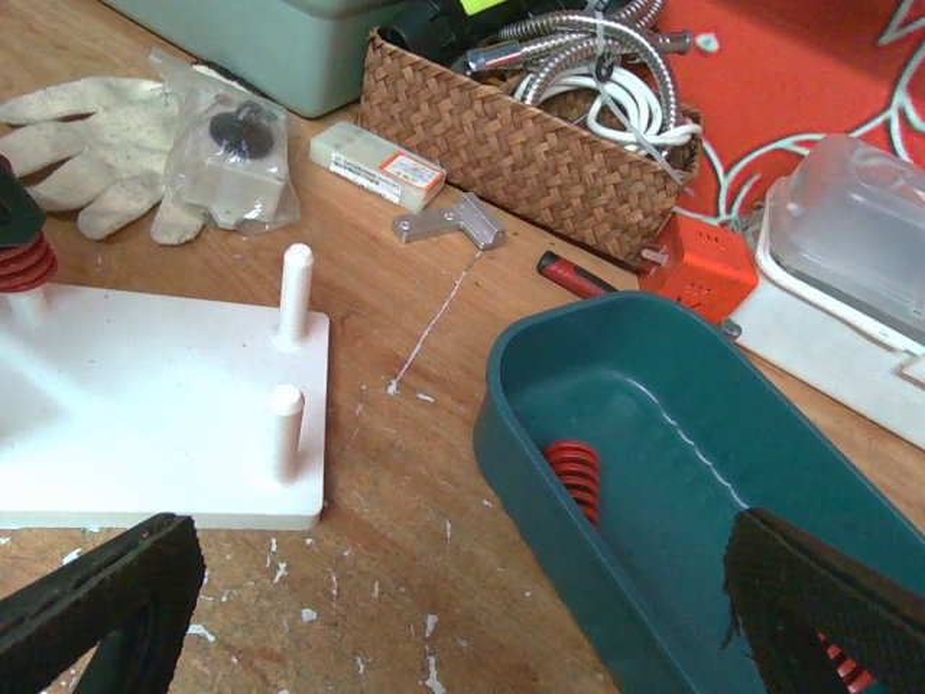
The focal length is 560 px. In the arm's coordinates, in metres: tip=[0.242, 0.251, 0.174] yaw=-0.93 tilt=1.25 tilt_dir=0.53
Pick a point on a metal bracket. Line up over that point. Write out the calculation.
Metal bracket: pixel (470, 216)
Spot straight below the gripper: below the image
Gap right in the image ≈ 0.047 m
Gap up in the image ≈ 0.321 m
Image right, in the arm's axes = (cos(yaw), sin(yaw)) = (cos(-0.93), sin(-0.93)) = (0.598, -0.802)
Image up, in the arm's axes = (-sin(yaw), cos(yaw)) = (0.802, 0.598)
Move = gap right * image right + gap up * image up = 0.047 * (0.598, -0.802) + 0.321 * (0.802, 0.598) = (0.286, 0.154) m
Target = tip + move = (0.242, 0.251) + (0.286, 0.154) = (0.528, 0.405) m
Distance to move = sqrt(0.286^2 + 0.154^2) = 0.325 m
Lined up already (within 0.02 m)? 0.325 >= 0.02, so no
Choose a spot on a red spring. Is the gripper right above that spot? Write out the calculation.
Red spring: pixel (573, 461)
Spot straight below the gripper: below the image
Gap right in the image ≈ 0.096 m
Gap up in the image ≈ 0.110 m
Image right, in the arm's axes = (cos(yaw), sin(yaw)) = (cos(-0.93), sin(-0.93)) = (0.598, -0.802)
Image up, in the arm's axes = (-sin(yaw), cos(yaw)) = (0.802, 0.598)
Move = gap right * image right + gap up * image up = 0.096 * (0.598, -0.802) + 0.110 * (0.802, 0.598) = (0.146, -0.011) m
Target = tip + move = (0.242, 0.251) + (0.146, -0.011) = (0.388, 0.240) m
Distance to move = sqrt(0.146^2 + (-0.011)^2) = 0.146 m
Lined up (within 0.02 m)? 0.146 >= 0.02, so no
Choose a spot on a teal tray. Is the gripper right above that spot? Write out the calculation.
Teal tray: pixel (625, 372)
Spot straight below the gripper: below the image
Gap right in the image ≈ 0.152 m
Gap up in the image ≈ 0.195 m
Image right, in the arm's axes = (cos(yaw), sin(yaw)) = (cos(-0.93), sin(-0.93)) = (0.598, -0.802)
Image up, in the arm's axes = (-sin(yaw), cos(yaw)) = (0.802, 0.598)
Move = gap right * image right + gap up * image up = 0.152 * (0.598, -0.802) + 0.195 * (0.802, 0.598) = (0.247, -0.005) m
Target = tip + move = (0.242, 0.251) + (0.247, -0.005) = (0.489, 0.246) m
Distance to move = sqrt(0.247^2 + (-0.005)^2) = 0.247 m
Lined up (within 0.02 m)? 0.247 >= 0.02, so no
